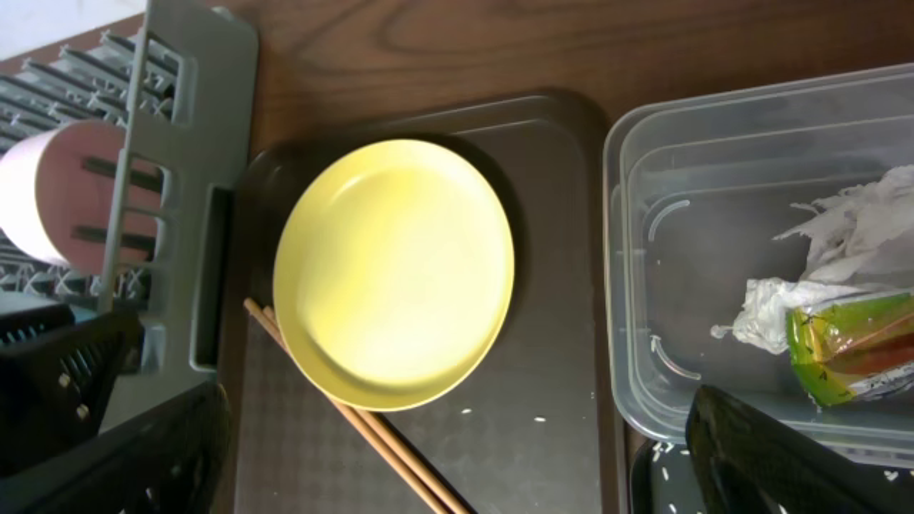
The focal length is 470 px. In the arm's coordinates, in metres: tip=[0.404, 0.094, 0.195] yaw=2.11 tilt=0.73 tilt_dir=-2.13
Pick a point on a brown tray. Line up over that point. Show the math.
Brown tray: pixel (521, 464)
Spot straight below the gripper: (580, 377)
Offset right in the image ~ -0.037 m
Offset up in the image ~ -0.052 m
Image right, in the arm's axes = (cos(yaw), sin(yaw)) = (cos(2.11), sin(2.11)) = (-0.513, 0.858)
Image up, in the arm's axes = (-sin(yaw), cos(yaw)) = (-0.858, -0.513)
Move = offset right * image right + offset up * image up = -0.037 * (-0.513, 0.858) + (-0.052) * (-0.858, -0.513) = (0.064, -0.005) m
Target = tip + move = (0.404, 0.094) + (0.064, -0.005) = (0.468, 0.089) m
Length of the move = sqrt(0.064**2 + (-0.005)**2) = 0.064 m
Already lined up (within 0.02 m)? 0.064 >= 0.02, so no
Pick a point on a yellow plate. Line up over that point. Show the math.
Yellow plate: pixel (394, 271)
Spot straight below the gripper: (580, 377)
Offset right in the image ~ -0.125 m
Offset up in the image ~ 0.070 m
Image right, in the arm's axes = (cos(yaw), sin(yaw)) = (cos(2.11), sin(2.11)) = (-0.513, 0.858)
Image up, in the arm's axes = (-sin(yaw), cos(yaw)) = (-0.858, -0.513)
Move = offset right * image right + offset up * image up = -0.125 * (-0.513, 0.858) + 0.070 * (-0.858, -0.513) = (0.004, -0.143) m
Target = tip + move = (0.404, 0.094) + (0.004, -0.143) = (0.408, -0.049) m
Length of the move = sqrt(0.004**2 + (-0.143)**2) = 0.143 m
Already lined up (within 0.02 m)? 0.143 >= 0.02, so no
